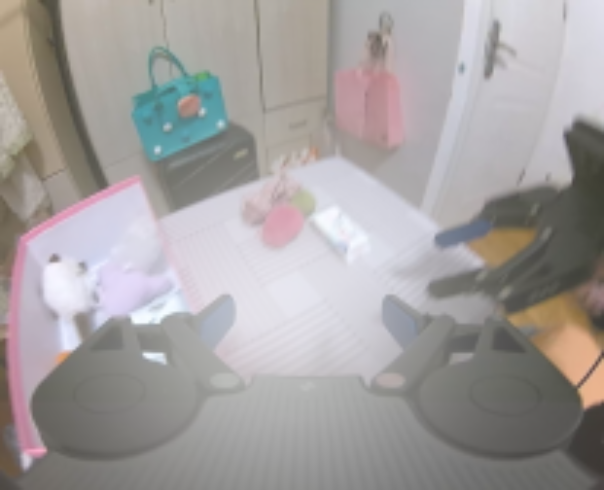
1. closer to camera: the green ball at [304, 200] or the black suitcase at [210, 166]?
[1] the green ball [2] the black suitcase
[1]
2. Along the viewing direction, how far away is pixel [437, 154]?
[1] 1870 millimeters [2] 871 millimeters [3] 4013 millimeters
[2]
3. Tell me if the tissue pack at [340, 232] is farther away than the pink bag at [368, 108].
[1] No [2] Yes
[1]
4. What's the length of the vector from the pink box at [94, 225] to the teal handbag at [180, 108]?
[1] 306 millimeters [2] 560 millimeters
[2]
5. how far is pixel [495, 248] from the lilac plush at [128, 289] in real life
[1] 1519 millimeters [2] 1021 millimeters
[1]
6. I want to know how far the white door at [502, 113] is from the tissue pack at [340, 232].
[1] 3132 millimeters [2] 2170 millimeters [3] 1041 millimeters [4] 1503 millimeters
[3]
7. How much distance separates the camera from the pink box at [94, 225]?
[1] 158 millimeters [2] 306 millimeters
[2]
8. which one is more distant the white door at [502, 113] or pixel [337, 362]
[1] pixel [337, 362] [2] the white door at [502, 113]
[2]
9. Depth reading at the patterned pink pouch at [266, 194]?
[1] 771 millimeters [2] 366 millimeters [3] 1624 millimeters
[2]
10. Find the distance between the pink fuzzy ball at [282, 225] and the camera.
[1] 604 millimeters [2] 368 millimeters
[2]
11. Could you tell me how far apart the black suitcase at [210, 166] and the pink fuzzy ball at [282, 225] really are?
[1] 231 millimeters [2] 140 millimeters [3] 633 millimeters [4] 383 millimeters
[3]
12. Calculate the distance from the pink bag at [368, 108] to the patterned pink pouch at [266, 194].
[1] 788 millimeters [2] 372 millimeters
[1]
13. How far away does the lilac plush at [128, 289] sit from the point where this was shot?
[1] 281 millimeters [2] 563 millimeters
[1]
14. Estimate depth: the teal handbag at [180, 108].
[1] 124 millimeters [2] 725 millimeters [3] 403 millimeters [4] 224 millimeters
[2]
